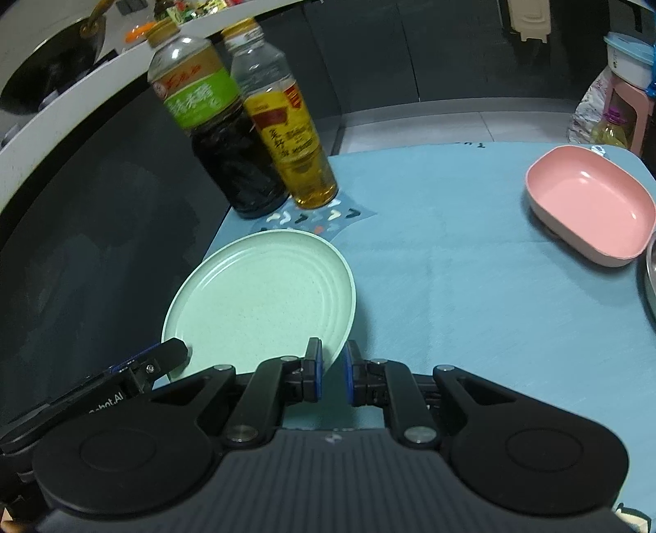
Operator: Quick one: depth of the surface at (x=270, y=173)?
A: 710 mm
B: 481 mm
C: 325 mm
Robot: C
Operator: Find the depth of the surface at (x=266, y=253).
A: 207 mm
B: 97 mm
Robot: A
Operator: If you stretched a string from the surface at (x=304, y=301) straight to the surface at (x=266, y=253), how long would it be?
A: 27 mm
B: 51 mm
Robot: B
Operator: what depth is the surface at (x=460, y=42) at
A: 1732 mm
B: 3265 mm
C: 488 mm
D: 919 mm
Robot: D
Operator: Which is closer to where the photo was taken from, the surface at (x=78, y=258) or the surface at (x=304, y=301)?
A: the surface at (x=78, y=258)
B: the surface at (x=304, y=301)
Robot: B
Operator: what is distance of the surface at (x=96, y=404) to the camera
A: 99 mm
B: 64 mm
Robot: A
Operator: What is the direct line distance between the surface at (x=78, y=258) and the surface at (x=270, y=173)?
A: 183 mm
B: 130 mm
C: 258 mm
Robot: C
Operator: For this image, determine the depth of the surface at (x=438, y=183).
A: 195 mm
B: 84 mm
C: 297 mm
D: 128 mm
Robot: C
